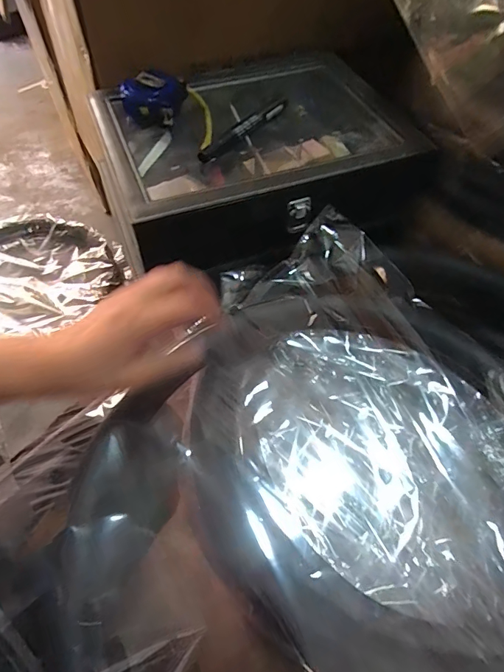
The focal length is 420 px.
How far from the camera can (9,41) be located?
1.628 m

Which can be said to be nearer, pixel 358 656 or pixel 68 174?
pixel 358 656

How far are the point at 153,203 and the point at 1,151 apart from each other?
1199 millimetres

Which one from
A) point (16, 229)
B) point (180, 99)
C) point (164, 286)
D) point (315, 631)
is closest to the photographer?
point (164, 286)

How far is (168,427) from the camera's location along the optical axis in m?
0.378

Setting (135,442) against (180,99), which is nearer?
(135,442)

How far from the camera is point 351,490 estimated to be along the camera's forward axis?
387mm

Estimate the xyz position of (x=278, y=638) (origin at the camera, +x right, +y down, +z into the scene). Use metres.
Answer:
(0.021, 0.243, 0.339)

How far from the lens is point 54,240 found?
1.022 metres

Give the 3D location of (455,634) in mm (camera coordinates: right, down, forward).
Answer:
(151, 221, 313)

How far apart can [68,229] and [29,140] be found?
56.1cm

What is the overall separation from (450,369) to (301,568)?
0.223 metres

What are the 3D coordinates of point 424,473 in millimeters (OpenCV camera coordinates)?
(155, 123, 378)

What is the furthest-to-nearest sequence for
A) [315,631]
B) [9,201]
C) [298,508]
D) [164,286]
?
1. [9,201]
2. [298,508]
3. [315,631]
4. [164,286]

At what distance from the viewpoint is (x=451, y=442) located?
378mm

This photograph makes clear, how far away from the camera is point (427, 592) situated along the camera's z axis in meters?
0.335

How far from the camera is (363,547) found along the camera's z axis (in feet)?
1.202

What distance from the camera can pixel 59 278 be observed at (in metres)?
0.991

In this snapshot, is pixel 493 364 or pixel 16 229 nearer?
pixel 493 364

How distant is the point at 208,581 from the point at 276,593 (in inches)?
2.30

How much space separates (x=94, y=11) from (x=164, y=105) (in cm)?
20.6

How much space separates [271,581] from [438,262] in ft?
1.248

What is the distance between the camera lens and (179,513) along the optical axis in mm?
373
